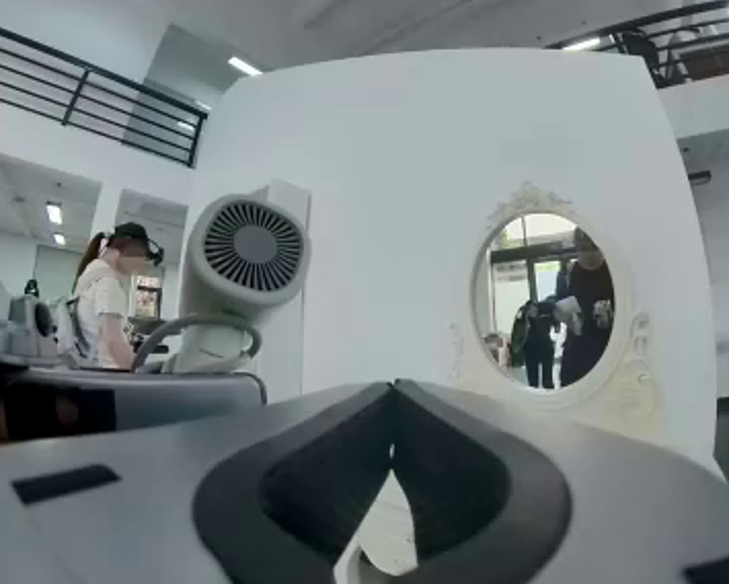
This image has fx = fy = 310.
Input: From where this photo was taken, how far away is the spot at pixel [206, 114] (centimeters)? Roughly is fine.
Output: The depth is 352 centimeters.
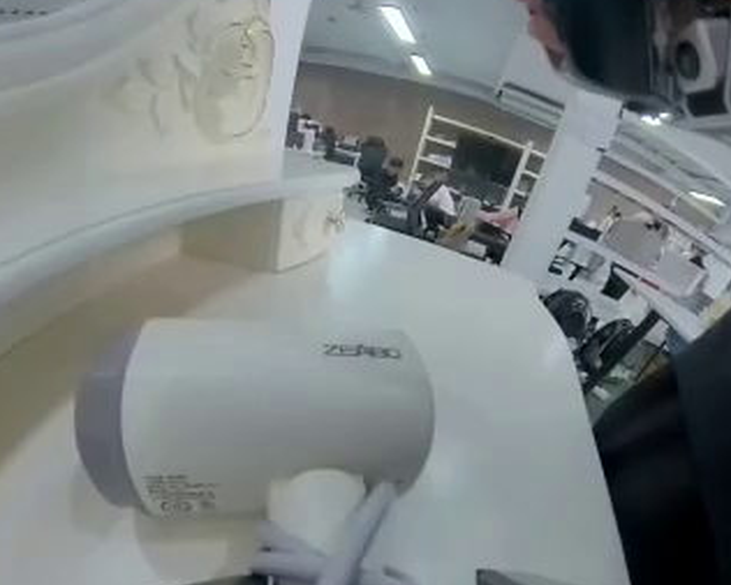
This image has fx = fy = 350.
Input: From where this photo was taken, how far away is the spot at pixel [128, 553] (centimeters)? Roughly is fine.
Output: The depth is 9 centimeters.
